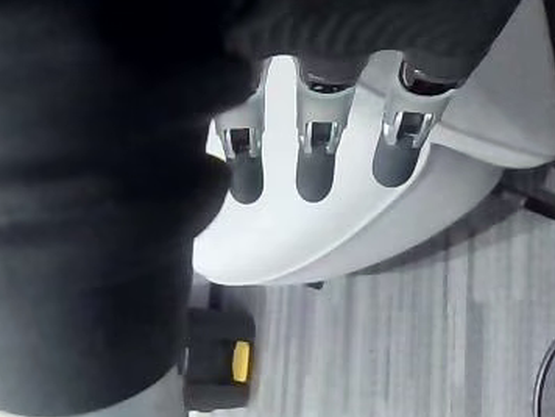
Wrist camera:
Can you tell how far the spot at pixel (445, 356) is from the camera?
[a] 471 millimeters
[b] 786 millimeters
b
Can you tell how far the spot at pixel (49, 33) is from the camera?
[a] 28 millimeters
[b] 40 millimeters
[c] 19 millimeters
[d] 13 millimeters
b
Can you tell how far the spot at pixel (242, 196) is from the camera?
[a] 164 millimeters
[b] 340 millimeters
a
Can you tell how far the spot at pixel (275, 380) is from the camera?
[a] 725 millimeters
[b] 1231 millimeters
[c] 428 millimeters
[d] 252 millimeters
b
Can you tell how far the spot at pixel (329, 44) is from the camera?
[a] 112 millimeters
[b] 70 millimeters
b
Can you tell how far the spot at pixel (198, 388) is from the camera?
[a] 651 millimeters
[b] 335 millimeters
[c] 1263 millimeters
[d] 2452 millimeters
c
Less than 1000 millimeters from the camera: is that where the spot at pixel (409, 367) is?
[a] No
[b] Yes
b
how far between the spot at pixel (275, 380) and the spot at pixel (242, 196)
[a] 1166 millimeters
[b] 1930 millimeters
a
